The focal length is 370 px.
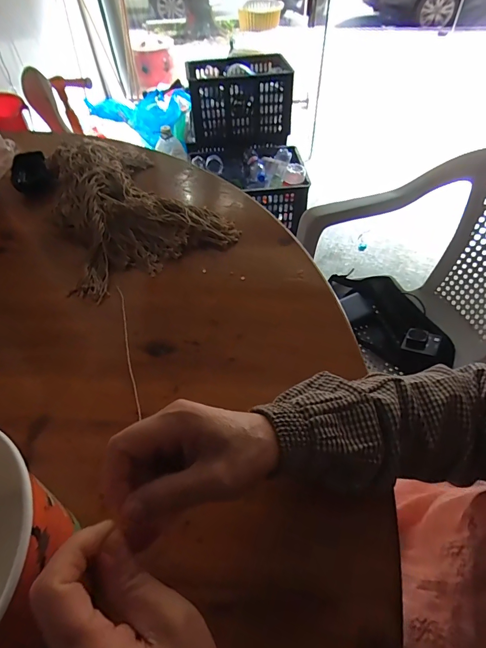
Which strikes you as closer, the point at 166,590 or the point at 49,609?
the point at 49,609

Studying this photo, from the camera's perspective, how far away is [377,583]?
11.17 inches

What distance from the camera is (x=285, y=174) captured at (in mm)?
1487

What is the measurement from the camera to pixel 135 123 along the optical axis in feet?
6.592

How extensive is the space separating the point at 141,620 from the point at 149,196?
53.9 centimetres

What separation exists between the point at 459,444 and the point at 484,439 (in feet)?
0.096

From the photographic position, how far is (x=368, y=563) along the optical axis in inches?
11.42

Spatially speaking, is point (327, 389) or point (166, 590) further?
point (327, 389)

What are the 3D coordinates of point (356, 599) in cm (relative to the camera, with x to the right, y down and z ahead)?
(8.5, 20.7, 28.0)

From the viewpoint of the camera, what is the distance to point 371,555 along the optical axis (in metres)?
0.292

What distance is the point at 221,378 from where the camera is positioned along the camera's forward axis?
0.405m

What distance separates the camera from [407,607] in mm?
356

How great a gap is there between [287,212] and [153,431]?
1.476m

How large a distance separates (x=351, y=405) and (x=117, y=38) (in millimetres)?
2792

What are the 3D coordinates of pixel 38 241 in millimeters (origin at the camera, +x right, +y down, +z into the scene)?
(-300, -122, 546)

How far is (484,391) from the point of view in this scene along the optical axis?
0.319m

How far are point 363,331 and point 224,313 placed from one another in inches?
21.08

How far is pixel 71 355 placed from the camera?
0.427m

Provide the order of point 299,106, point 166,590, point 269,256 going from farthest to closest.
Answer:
point 299,106 → point 269,256 → point 166,590

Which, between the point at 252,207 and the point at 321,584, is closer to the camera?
the point at 321,584

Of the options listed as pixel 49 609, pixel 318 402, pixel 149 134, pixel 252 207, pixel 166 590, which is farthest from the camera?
pixel 149 134

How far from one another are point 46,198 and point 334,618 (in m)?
0.652

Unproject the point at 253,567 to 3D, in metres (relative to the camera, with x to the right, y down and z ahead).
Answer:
(0.009, 0.192, 0.294)
